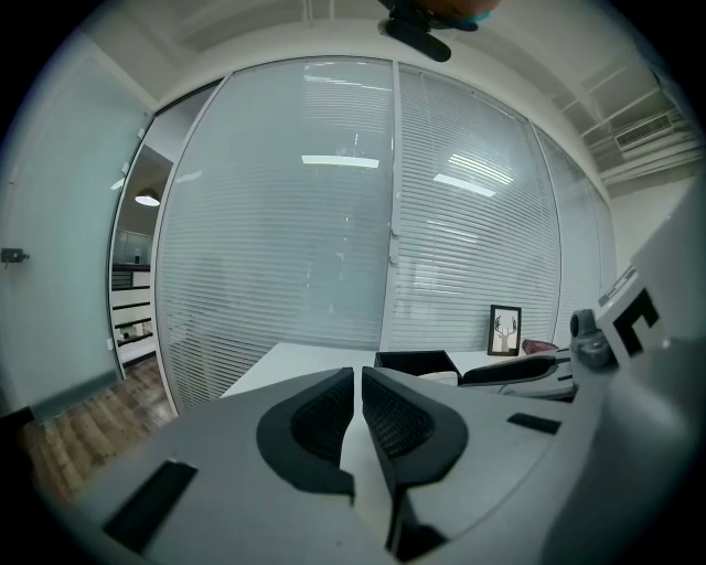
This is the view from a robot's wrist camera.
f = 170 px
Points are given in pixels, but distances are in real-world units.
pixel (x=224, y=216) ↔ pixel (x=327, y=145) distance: 478mm.
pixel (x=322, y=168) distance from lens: 527mm.
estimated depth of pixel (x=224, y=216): 518mm.
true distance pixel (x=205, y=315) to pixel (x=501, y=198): 1368mm.
